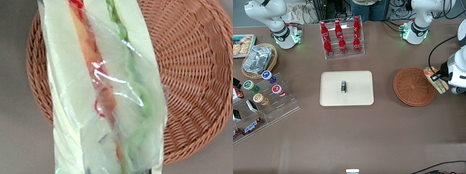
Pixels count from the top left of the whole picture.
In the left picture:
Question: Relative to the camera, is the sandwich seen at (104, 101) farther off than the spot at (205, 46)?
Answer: No.

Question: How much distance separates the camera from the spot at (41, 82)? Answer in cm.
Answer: Roughly 51.5 centimeters.

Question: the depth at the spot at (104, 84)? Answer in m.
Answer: Roughly 0.147 meters.

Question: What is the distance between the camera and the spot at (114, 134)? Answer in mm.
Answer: Roughly 142 millimeters.

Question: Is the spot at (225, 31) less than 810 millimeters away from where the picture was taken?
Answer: Yes.

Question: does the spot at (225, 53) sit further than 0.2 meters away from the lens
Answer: Yes.

